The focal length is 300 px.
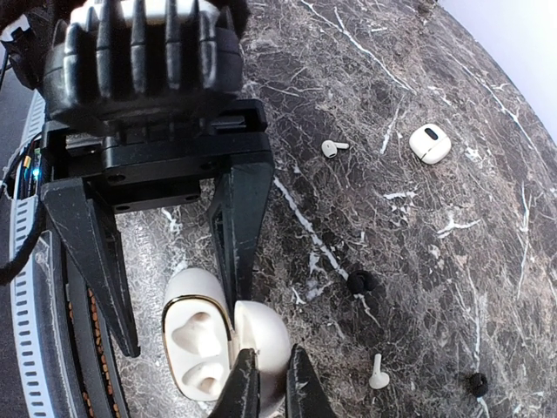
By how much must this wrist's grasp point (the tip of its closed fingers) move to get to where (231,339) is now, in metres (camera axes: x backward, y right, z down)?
(0.000, -0.013, -0.008)

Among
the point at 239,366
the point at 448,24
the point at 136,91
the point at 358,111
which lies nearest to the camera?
the point at 136,91

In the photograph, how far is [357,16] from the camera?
43.7cm

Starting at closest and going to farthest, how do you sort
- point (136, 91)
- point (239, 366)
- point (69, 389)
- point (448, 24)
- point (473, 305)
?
1. point (136, 91)
2. point (239, 366)
3. point (69, 389)
4. point (473, 305)
5. point (448, 24)

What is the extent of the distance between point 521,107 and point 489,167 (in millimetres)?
208

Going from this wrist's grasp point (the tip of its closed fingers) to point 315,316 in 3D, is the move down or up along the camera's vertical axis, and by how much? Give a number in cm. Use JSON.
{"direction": "down", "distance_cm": 4.2}

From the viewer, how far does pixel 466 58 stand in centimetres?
41.4

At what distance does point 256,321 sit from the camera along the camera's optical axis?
86 millimetres

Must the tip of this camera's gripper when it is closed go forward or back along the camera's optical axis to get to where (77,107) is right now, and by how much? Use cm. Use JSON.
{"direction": "back", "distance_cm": 5.6}

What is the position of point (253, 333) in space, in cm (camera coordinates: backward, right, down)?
(-8.4, -0.5, 3.7)

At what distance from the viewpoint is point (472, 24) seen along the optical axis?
46.4cm

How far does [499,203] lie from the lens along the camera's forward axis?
0.299 m

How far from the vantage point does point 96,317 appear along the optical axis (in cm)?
24.2

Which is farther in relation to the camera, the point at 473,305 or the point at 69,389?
the point at 473,305

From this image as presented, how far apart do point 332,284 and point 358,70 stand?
29.3 cm

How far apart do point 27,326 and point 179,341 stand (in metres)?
0.274

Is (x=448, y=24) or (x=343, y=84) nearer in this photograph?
(x=343, y=84)

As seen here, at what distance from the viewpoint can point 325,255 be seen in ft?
0.890

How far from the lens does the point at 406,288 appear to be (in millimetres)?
260

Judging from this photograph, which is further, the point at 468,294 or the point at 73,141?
the point at 468,294

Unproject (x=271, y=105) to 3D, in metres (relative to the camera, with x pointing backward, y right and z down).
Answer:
(-0.340, 0.001, -0.123)

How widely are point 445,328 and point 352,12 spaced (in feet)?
1.676

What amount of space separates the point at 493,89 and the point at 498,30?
0.585ft

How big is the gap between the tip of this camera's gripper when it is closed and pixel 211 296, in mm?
31

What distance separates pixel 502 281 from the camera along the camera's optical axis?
0.261 m

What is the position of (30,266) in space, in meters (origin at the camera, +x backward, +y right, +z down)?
(-0.250, -0.263, 0.061)

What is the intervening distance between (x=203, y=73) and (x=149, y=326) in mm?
254
